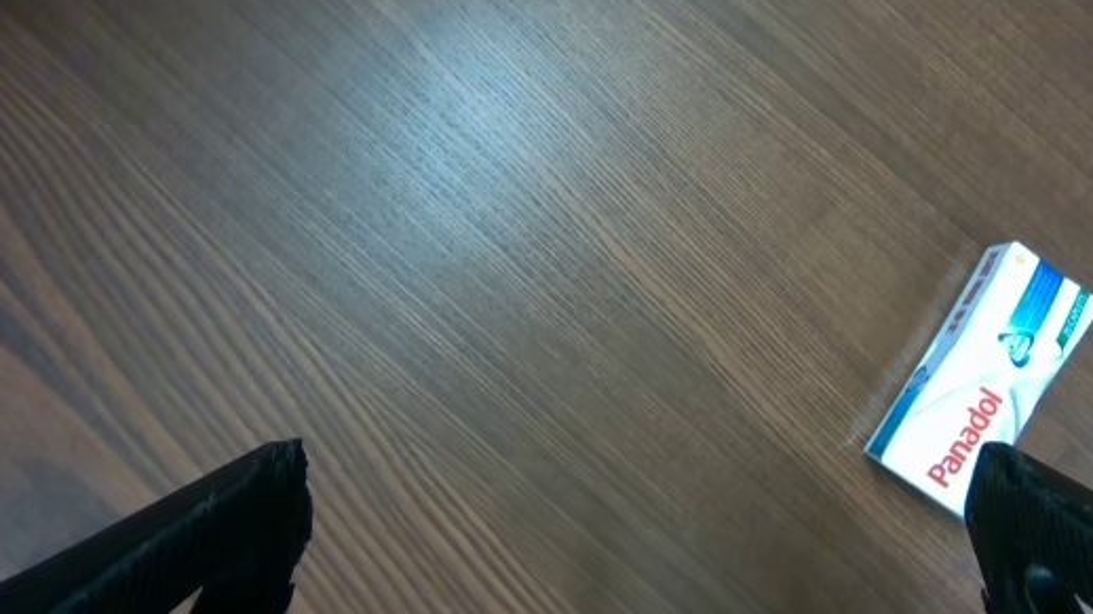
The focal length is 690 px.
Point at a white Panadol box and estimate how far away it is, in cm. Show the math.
Location: (1024, 311)
Opposite edges: (911, 482), (1052, 266)
Span in pixels = sqrt((1052 - 911)**2 + (482 - 266)**2) = 258 px
Physical span ~ 11.9 cm
Distance = focal length * physical span / span in pixels = 690 * 11.9 / 258 = 31.8 cm
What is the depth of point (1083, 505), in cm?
7.3
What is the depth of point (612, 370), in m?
0.319
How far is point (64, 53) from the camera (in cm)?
32.0
